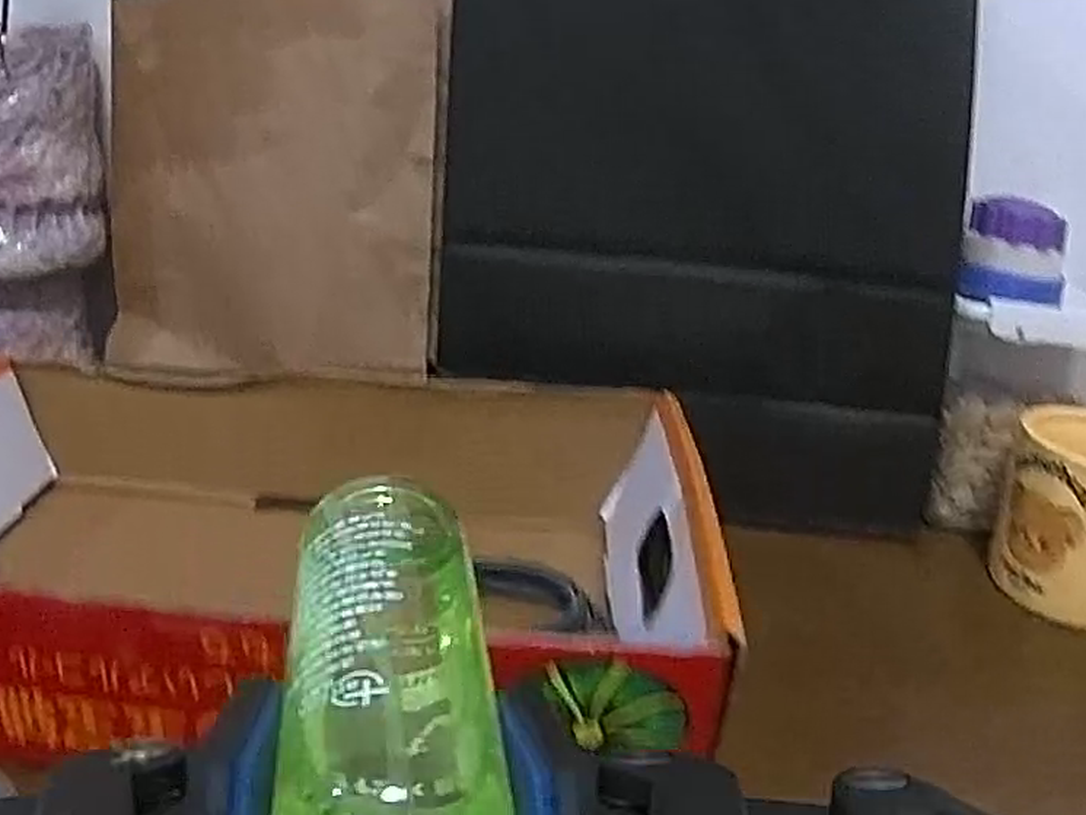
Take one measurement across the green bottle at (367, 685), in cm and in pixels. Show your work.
Real size ≈ 2.6 cm
Opposite edges: (285, 688), (491, 681)
Size in pixels = sqrt((491 - 285)^2 + (688 - 681)^2) = 206 px
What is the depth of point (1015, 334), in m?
0.459
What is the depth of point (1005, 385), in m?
0.480
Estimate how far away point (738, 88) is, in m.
0.465
